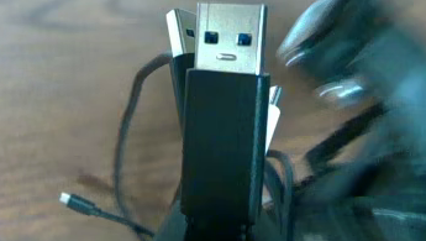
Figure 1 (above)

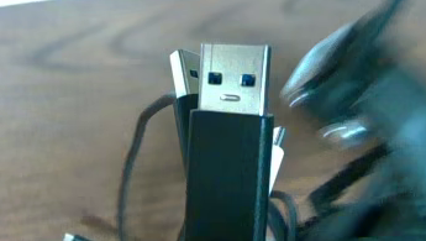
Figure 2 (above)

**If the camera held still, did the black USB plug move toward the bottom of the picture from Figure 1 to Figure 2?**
yes

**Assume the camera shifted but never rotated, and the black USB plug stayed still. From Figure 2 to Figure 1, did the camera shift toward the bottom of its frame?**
yes

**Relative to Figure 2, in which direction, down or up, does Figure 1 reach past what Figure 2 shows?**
down

